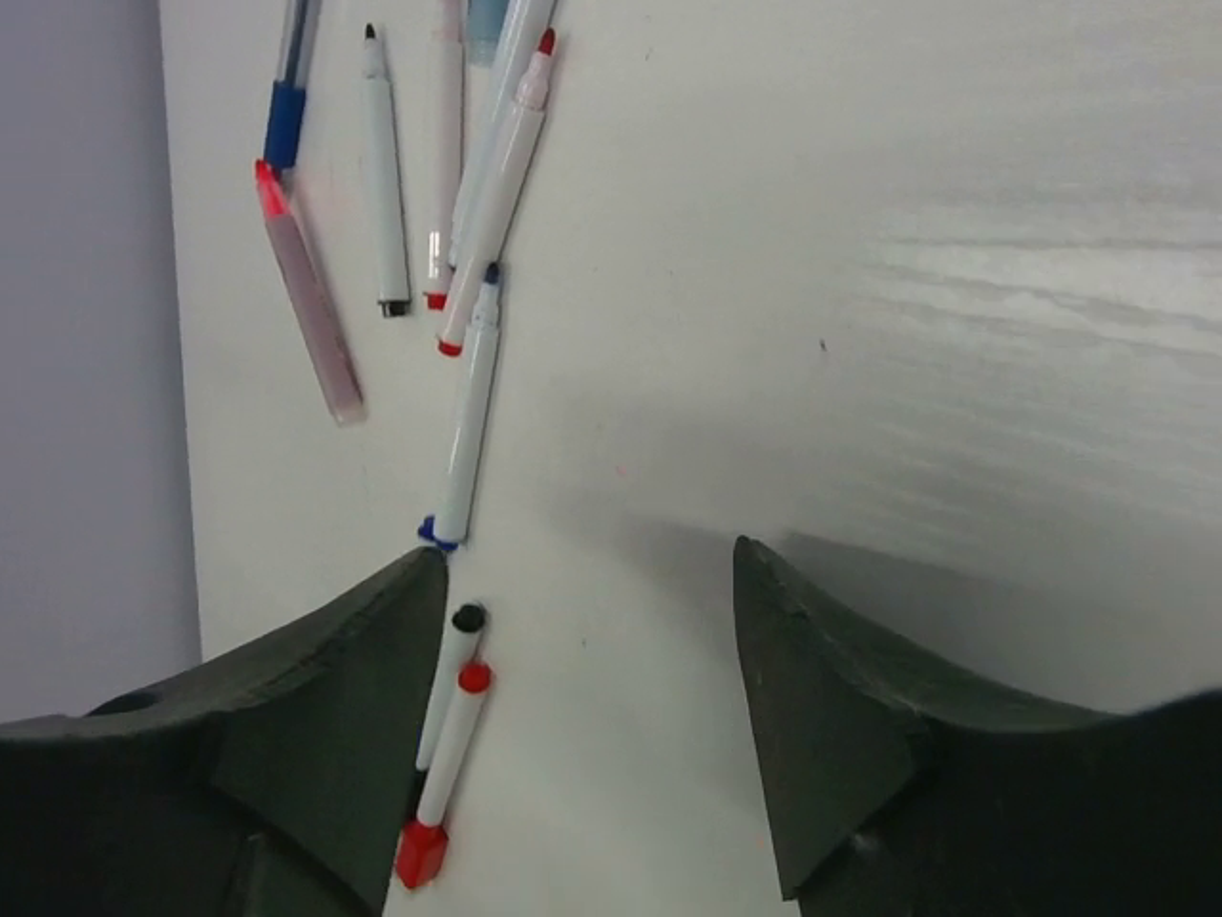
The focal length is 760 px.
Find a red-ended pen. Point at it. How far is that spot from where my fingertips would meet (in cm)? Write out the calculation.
Where the fingertips would meet: pixel (587, 562), depth ≈ 14.9 cm
Red-ended pen: pixel (316, 316), depth ≈ 26.7 cm
Forward = object depth − fingertip depth = 26.7 − 14.9 = 11.8 cm
Right of the fingertips ≈ -10.1 cm
Down from the fingertips ≈ -7.2 cm
Straight-line distance = √(forward² + right² + down²) = √(11.8² + (-10.1)² + (-7.2)²) = 17.1 cm
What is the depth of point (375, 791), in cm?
10.2
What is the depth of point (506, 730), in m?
0.225
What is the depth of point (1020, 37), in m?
0.108
